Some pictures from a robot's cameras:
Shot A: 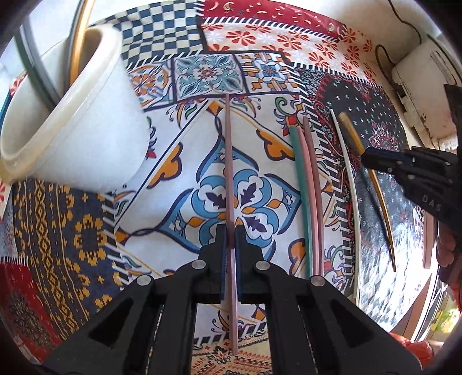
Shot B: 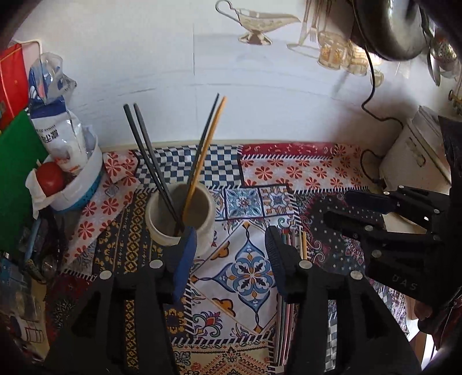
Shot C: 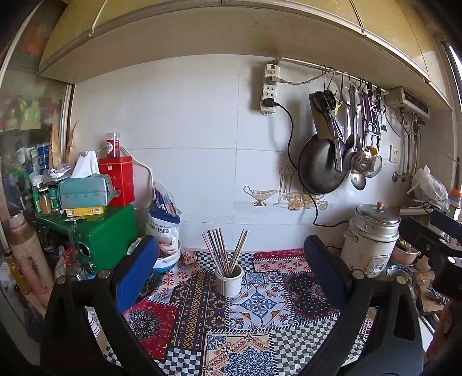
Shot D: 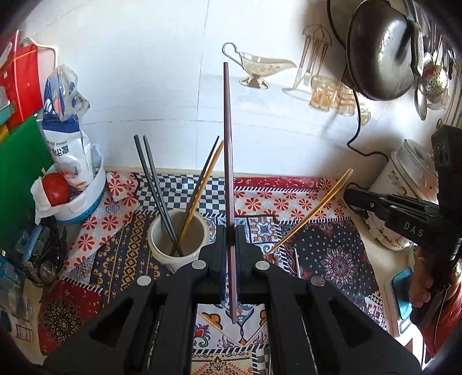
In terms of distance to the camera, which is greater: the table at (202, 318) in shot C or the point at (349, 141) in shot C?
the point at (349, 141) in shot C

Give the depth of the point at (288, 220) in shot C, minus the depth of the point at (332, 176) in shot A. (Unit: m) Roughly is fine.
0.56m

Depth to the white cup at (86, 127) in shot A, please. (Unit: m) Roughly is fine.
0.05m

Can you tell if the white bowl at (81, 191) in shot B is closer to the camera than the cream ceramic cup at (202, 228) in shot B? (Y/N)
N

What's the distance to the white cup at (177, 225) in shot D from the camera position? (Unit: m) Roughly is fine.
0.27m

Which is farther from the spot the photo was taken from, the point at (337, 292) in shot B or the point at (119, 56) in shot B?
the point at (119, 56) in shot B

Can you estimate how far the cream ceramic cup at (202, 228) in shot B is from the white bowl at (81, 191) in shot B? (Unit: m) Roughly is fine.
0.25m

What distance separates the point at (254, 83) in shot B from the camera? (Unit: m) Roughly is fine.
0.28m

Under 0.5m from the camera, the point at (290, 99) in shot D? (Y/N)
Y

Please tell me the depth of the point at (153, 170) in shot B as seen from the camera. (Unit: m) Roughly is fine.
0.22m

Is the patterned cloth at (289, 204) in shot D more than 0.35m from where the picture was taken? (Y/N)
Y

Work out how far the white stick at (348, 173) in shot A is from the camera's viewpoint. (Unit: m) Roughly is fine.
0.16m

